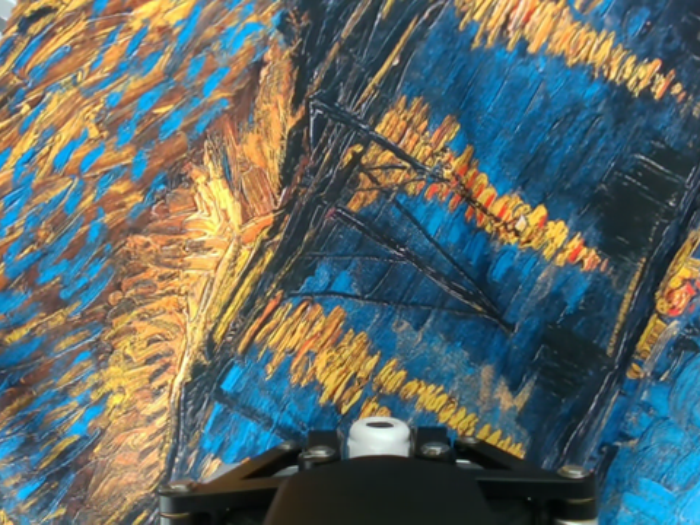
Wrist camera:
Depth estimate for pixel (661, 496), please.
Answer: 0.374 m
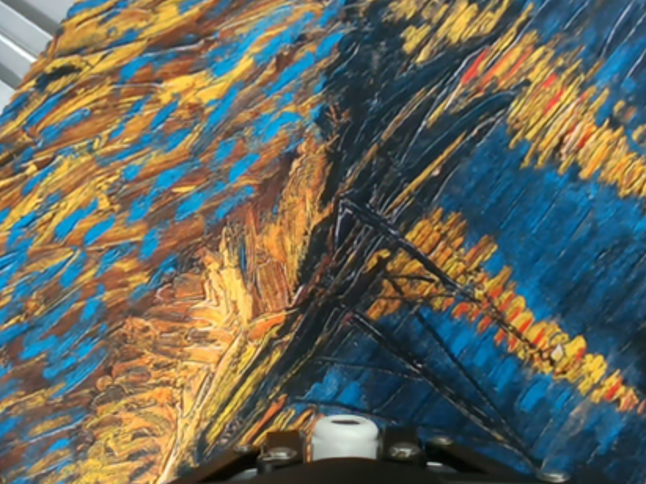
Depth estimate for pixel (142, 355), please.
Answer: 0.440 m
